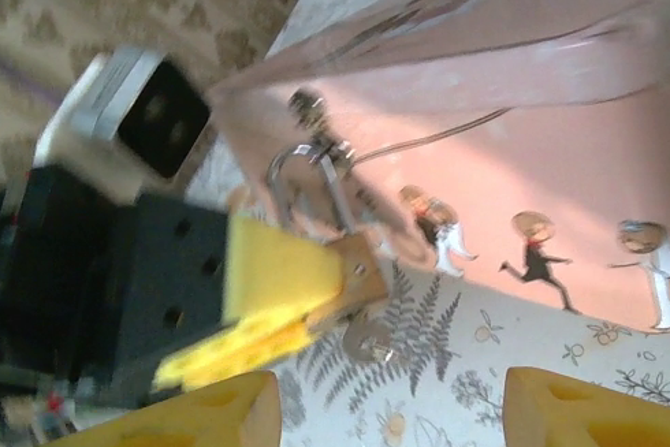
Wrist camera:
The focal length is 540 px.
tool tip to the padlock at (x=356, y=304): 3 inches
